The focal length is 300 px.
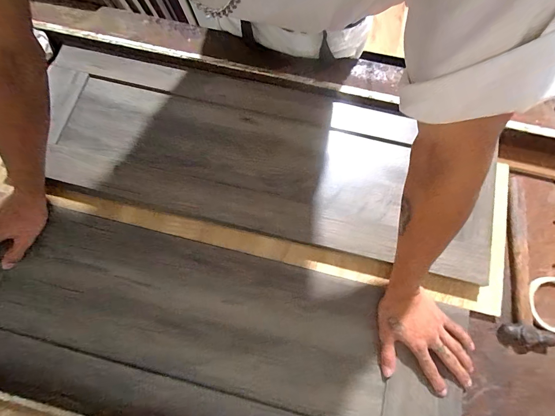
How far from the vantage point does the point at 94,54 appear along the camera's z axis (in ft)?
1.886

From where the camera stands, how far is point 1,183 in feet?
1.773

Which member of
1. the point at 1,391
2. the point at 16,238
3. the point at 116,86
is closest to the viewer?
the point at 1,391

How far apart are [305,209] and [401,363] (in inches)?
11.35

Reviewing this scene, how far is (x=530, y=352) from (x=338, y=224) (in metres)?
0.377

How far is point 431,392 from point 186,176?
1.737 feet

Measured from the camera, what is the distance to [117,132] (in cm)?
54.9

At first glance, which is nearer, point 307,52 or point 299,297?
point 299,297

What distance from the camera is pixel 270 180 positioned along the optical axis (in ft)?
1.724

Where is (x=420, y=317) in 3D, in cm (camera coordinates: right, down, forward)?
(21.7, 16.6, 45.1)

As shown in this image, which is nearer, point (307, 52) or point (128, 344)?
point (128, 344)

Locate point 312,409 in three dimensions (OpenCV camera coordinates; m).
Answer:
(0.052, 0.305, 0.450)

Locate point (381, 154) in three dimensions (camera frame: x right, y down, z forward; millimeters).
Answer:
(186, -96, 528)

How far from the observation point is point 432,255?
387 millimetres

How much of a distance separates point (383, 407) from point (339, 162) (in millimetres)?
398

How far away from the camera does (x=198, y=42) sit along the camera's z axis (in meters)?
0.652

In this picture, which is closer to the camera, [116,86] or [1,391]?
[1,391]

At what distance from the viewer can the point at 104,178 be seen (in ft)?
1.696

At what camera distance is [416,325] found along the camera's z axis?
0.445m

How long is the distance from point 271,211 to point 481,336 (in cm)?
40.9

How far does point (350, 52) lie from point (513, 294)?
55.1cm

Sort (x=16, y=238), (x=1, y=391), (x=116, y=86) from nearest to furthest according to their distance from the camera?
(x=1, y=391) → (x=16, y=238) → (x=116, y=86)

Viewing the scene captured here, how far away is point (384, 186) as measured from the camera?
1.693 ft
